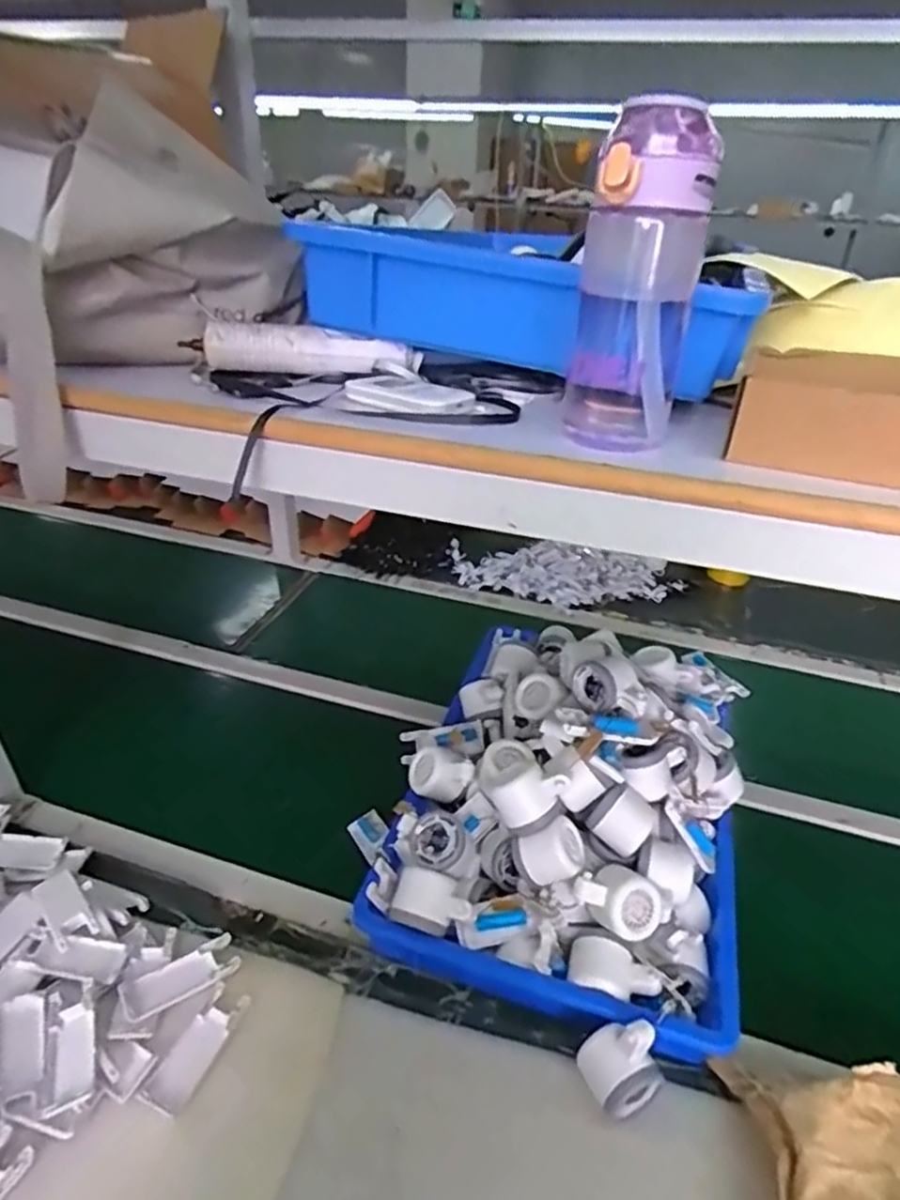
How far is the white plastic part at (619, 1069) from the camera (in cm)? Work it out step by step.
Edge pixels: (619, 1023), (619, 1120)
Physical size ≈ 8.3 cm
Apparent size = 1120 - 1023 = 97 px
Focal length ≈ 670 px
Distance = focal length * physical size / apparent size = 670 * 8.3 / 97 = 57.3 cm
